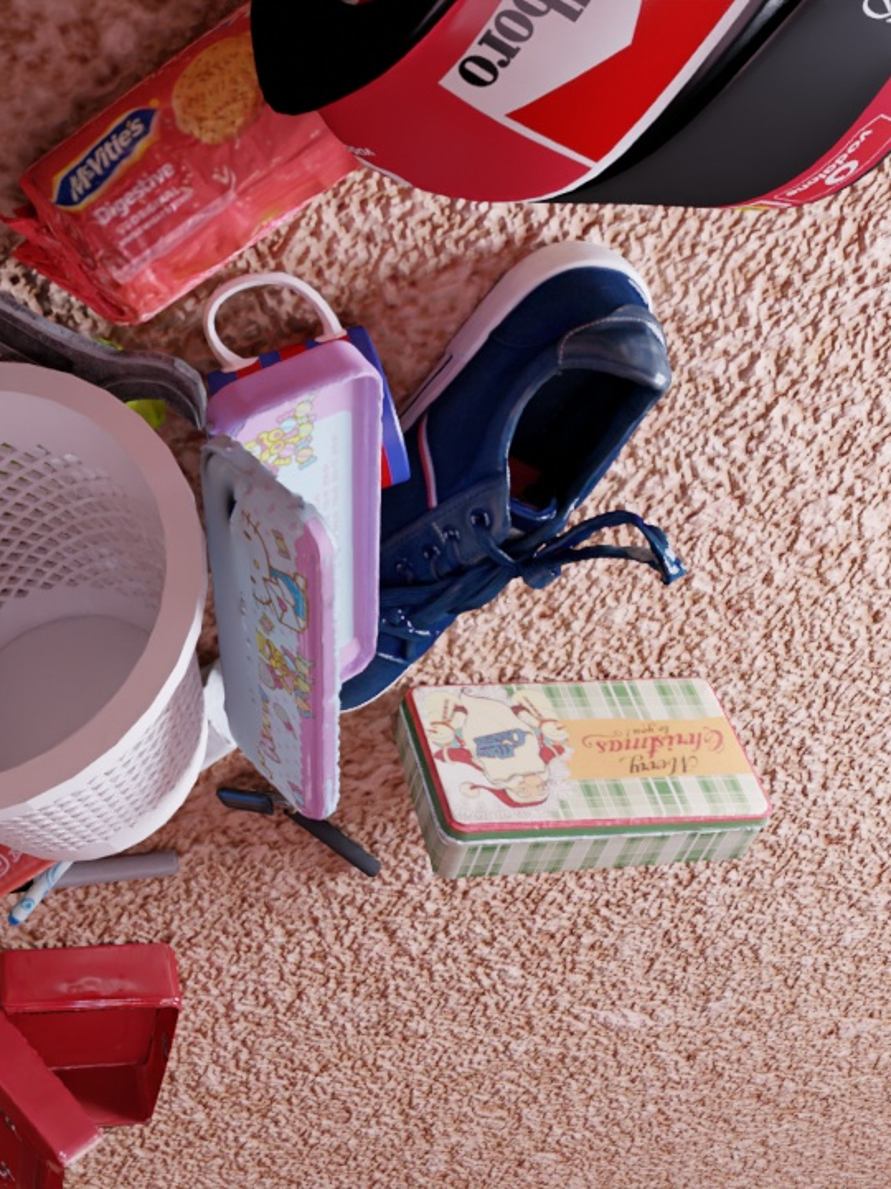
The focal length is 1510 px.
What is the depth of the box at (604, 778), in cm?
89.0
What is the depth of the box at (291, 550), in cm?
65.2
